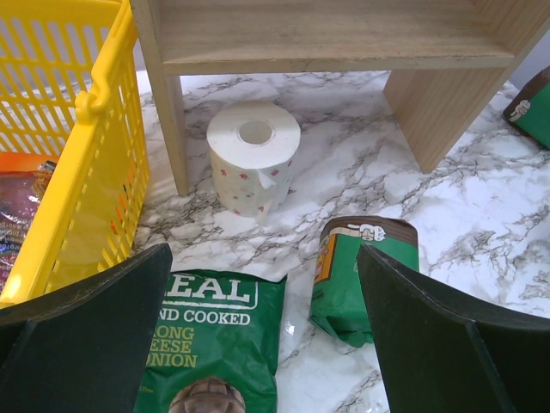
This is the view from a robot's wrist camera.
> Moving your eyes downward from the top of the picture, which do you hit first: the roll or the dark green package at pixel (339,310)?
The roll.
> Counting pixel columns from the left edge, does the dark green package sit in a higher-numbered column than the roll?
Yes.
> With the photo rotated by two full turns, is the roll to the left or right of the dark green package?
Left.
